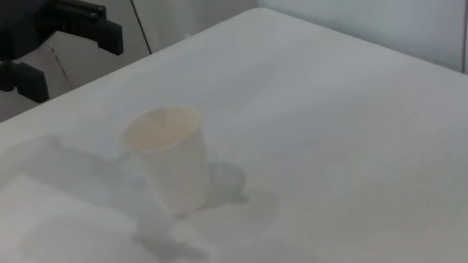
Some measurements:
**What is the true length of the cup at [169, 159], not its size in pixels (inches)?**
3.9 in

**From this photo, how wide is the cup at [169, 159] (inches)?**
2.4 in

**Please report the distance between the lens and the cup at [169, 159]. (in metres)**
0.414 m

